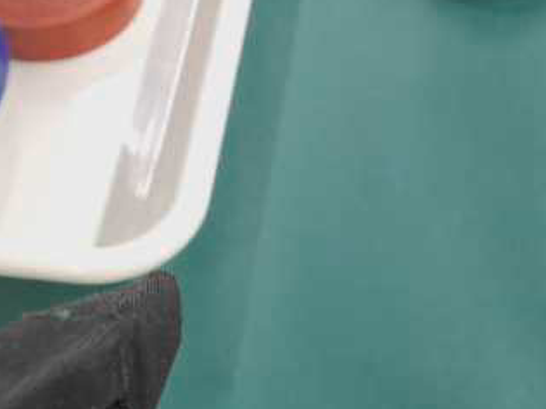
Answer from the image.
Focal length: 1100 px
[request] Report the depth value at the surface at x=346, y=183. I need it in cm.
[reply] 38.3 centimetres
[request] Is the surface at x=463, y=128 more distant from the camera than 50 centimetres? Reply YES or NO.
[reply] NO
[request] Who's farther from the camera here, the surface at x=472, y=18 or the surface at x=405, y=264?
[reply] The surface at x=472, y=18
